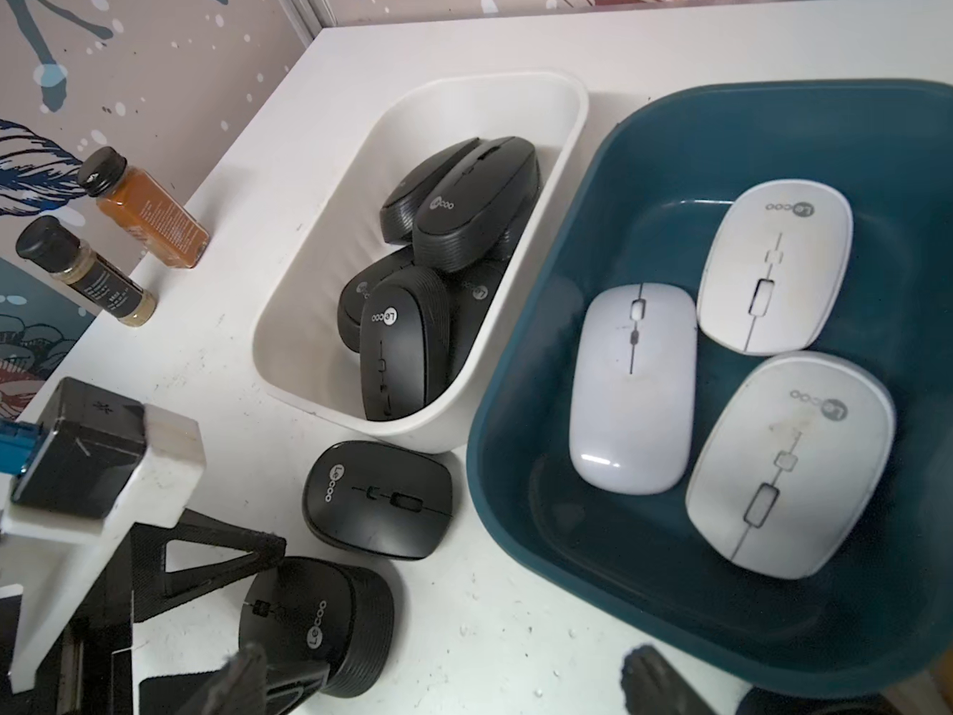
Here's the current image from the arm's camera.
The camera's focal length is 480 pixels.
- Where does the deep-teal plastic tub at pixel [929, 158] sit laterally compared with the fingertips in cm? Round it. Digits only. Count left as positive.
= -21
- Teleop check: in the wrist view, should I jog up or down to line up with the deep-teal plastic tub, and how far in cm? Round it. Digits only. Use signs: + is down.
= -8
